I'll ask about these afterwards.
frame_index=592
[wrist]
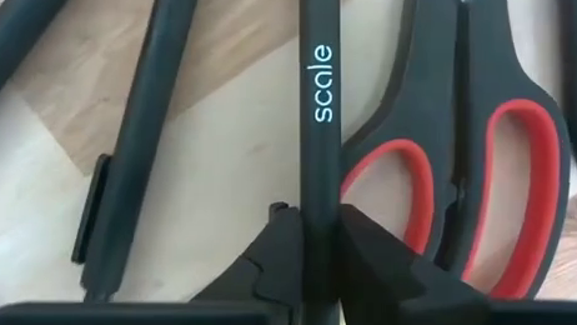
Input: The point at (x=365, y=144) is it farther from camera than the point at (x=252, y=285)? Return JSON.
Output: {"answer": true}
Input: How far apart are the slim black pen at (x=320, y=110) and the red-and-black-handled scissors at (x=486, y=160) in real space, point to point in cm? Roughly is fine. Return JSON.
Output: {"answer_cm": 5}
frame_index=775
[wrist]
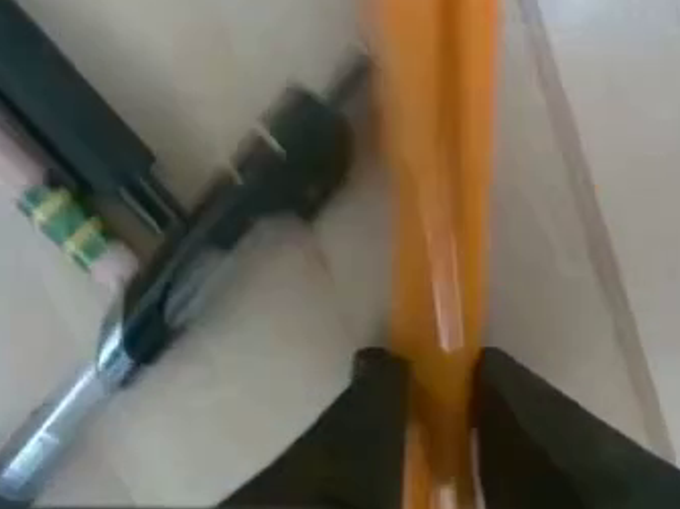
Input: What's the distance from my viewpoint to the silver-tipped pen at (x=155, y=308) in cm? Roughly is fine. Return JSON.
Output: {"answer_cm": 10}
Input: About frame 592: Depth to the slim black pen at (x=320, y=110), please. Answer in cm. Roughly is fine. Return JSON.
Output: {"answer_cm": 10}
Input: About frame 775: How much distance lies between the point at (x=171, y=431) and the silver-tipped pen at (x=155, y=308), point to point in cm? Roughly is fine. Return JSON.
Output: {"answer_cm": 3}
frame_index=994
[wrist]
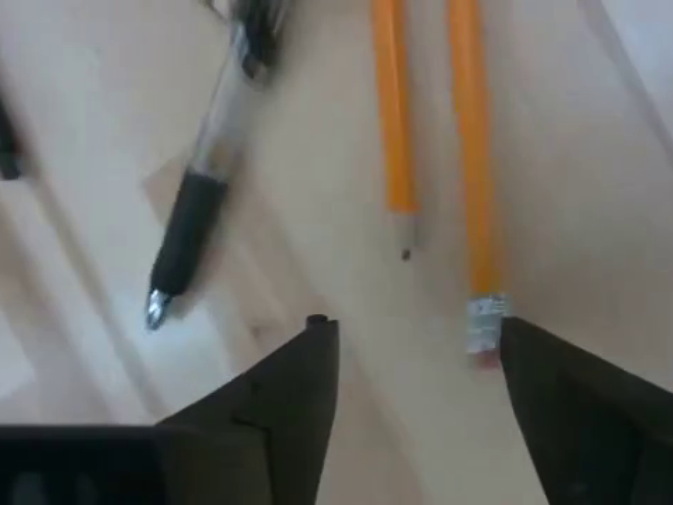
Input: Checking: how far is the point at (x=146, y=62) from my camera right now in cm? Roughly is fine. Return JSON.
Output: {"answer_cm": 14}
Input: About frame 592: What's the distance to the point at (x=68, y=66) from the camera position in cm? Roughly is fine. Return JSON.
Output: {"answer_cm": 10}
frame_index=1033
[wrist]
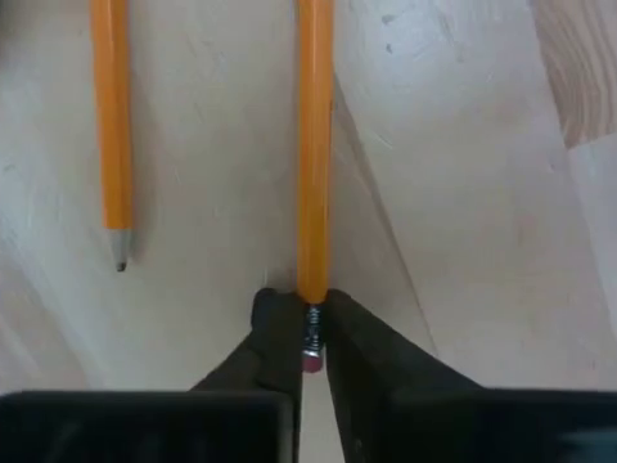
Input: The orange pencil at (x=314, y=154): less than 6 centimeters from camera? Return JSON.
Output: {"answer": false}
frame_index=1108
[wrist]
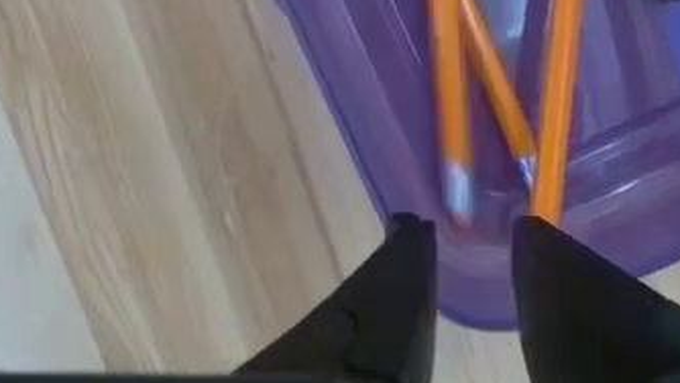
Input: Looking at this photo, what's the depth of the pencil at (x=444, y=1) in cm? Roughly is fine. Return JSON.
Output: {"answer_cm": 17}
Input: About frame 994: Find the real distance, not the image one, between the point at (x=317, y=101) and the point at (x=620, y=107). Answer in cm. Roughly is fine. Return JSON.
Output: {"answer_cm": 7}
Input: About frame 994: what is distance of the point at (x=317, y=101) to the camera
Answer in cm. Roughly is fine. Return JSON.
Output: {"answer_cm": 12}
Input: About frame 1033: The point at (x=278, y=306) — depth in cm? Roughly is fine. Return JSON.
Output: {"answer_cm": 9}
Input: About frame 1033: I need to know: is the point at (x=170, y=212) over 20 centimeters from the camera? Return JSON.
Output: {"answer": false}
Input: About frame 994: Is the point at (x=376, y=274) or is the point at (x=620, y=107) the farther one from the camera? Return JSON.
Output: {"answer": "point at (x=376, y=274)"}
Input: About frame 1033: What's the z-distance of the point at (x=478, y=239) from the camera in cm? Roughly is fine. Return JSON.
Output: {"answer_cm": 9}
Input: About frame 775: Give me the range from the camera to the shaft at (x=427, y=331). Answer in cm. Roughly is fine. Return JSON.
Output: {"answer_cm": 10}
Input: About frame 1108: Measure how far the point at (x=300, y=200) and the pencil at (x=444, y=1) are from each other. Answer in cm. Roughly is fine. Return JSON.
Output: {"answer_cm": 7}
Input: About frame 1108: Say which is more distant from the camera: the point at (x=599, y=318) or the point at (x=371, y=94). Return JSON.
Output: {"answer": "point at (x=371, y=94)"}
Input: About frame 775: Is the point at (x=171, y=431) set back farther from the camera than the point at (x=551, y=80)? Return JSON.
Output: {"answer": true}
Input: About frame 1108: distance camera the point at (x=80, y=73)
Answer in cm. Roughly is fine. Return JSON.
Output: {"answer_cm": 20}
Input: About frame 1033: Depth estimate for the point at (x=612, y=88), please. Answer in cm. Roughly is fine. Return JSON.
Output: {"answer_cm": 8}
